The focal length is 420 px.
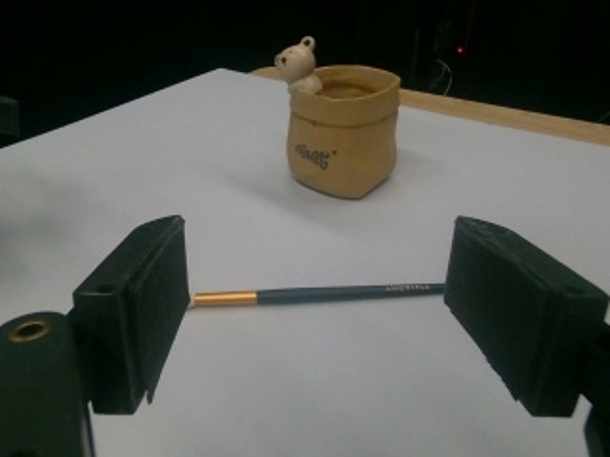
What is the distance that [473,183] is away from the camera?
31.7 cm

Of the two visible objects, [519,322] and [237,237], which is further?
[237,237]

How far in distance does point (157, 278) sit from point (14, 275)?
0.245 meters

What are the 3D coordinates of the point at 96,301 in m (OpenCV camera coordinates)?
(-0.034, 0.012, 0.066)

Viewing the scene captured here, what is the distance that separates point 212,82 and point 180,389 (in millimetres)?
461

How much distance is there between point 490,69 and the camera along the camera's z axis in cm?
161.1

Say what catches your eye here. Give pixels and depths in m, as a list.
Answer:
- handle (345,290): 0.229 m
- bear pot (344,130): 0.276 m

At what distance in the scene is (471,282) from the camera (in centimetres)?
9.2

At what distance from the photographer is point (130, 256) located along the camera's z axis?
0.256 feet

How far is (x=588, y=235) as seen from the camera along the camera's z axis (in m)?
0.261

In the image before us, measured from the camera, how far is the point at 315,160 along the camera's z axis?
11.74 inches

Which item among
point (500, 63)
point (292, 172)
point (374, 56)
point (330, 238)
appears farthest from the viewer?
point (500, 63)

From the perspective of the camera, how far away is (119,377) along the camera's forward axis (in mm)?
70

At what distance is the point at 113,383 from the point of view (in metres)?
0.070

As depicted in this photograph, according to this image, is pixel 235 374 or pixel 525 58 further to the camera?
pixel 525 58

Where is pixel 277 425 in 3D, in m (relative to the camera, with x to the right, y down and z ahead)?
(-0.012, 0.084, 0.175)

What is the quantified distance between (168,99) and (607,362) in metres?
0.529

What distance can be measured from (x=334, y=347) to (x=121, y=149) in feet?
1.030
